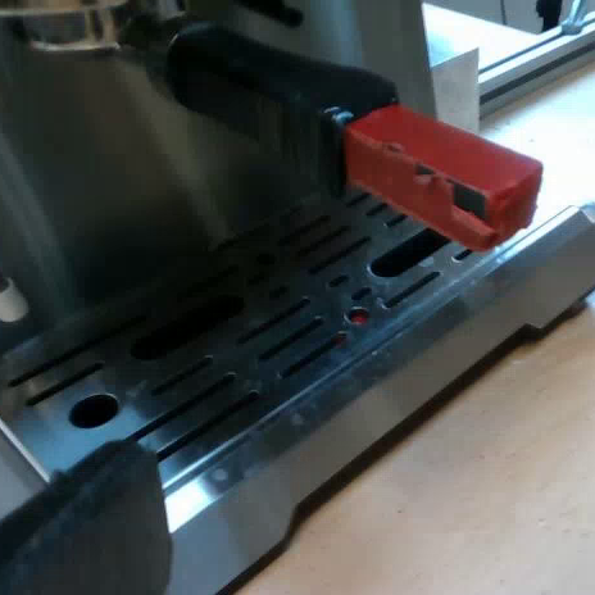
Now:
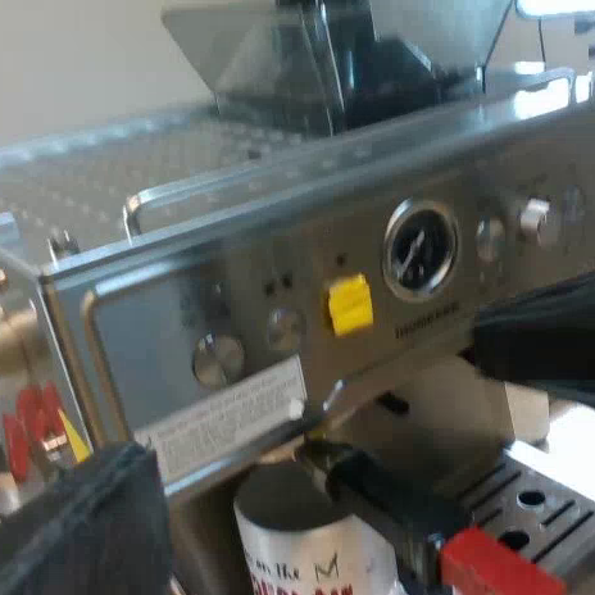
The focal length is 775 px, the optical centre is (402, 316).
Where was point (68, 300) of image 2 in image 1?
out of view
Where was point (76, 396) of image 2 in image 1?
out of view
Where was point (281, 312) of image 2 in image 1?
out of view
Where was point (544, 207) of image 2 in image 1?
out of view
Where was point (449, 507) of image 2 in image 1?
[359, 79]
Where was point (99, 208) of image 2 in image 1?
out of view
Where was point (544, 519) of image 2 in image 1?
hidden
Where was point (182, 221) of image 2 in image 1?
out of view
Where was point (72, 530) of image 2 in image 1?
on the gripper
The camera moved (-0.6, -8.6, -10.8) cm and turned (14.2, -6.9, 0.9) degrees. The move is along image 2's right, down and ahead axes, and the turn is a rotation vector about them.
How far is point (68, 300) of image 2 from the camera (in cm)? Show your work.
In image 1: out of view, so can't triangulate
Depth ≈ 24.4 cm
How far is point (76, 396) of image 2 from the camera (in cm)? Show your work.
In image 1: out of view, so can't triangulate
Depth ≈ 25.5 cm
